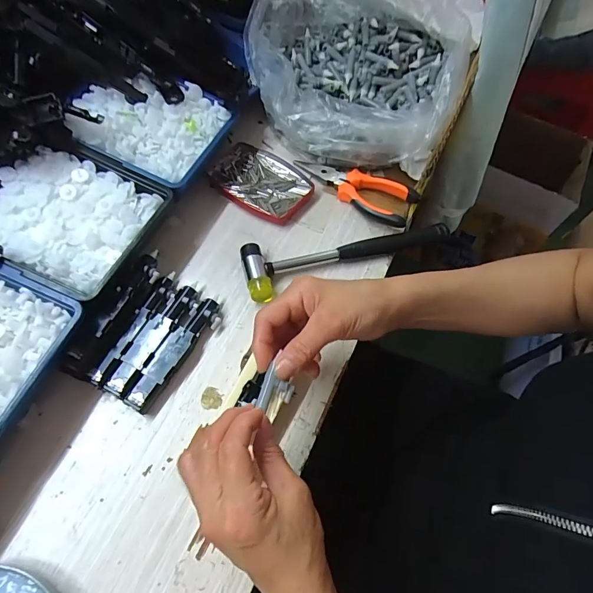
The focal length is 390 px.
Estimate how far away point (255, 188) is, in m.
0.46
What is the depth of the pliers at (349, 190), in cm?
46.4
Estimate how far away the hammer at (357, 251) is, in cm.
42.3
